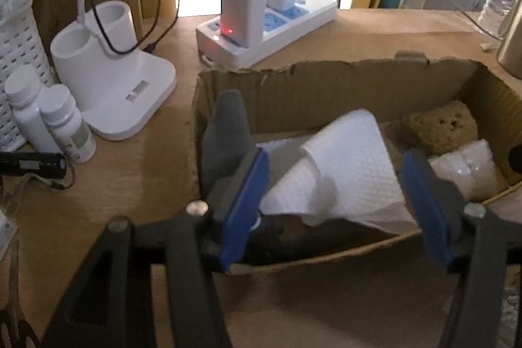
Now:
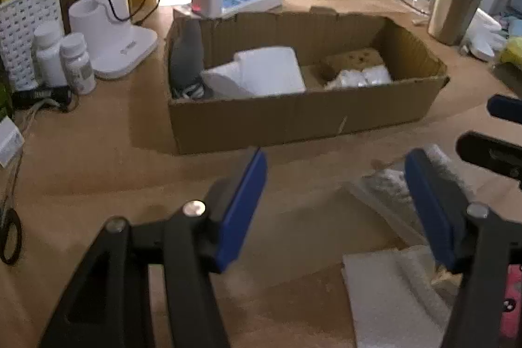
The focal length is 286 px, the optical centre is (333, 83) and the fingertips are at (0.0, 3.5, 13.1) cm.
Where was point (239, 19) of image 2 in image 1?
[298, 70]
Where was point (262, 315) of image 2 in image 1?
out of view
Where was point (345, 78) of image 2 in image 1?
[445, 163]
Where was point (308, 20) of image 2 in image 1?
[391, 69]
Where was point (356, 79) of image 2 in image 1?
[456, 163]
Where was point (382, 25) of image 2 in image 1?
[473, 72]
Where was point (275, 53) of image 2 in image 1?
[355, 127]
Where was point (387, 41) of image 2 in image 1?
[477, 92]
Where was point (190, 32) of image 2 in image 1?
[230, 113]
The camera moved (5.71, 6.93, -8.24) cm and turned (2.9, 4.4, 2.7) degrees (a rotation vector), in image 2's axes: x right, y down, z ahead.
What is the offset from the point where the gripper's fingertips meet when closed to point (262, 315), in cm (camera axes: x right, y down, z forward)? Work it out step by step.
Same point in image 1: out of view, so can't triangulate
Estimated depth ≈ 13.0 cm
Right of the camera ≈ -4.4 cm
Down from the camera ≈ 14.5 cm
From the fingertips = (right, down, depth) - fingertips = (-4.4, 14.5, 13.0) - (0.0, 3.5, 13.1) = (-4.4, 11.0, -0.1) cm
Would the fingertips close on that exact spot? no
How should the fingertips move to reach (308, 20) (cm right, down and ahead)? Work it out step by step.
Same point in image 1: (391, 69)
Lens distortion: small
With the camera's turn undone = (391, 69) rotated by (-2.9, -4.4, -2.7) degrees = (368, 81)
Parallax in y = 81 - 20 = 61 px
Pixels from centre = 81 - 83 = -2 px
Depth = (focal length · move down - pixels from centre · move ahead) / parallax = (286 · 6.93 - (-2) · (-8.24)) / 61 = (1981.98 - 16.48) / 61 = 1965.5 / 61 = 32.2 cm
Right of the camera ≈ -2.9 cm
Down from the camera ≈ -7.2 cm
From the fingertips = (right, down, depth) - fingertips = (-2.9, -7.2, 32.2) - (0.0, 3.5, 13.1) = (-2.9, -10.7, 19.1) cm
Would the fingertips close on that exact spot? no
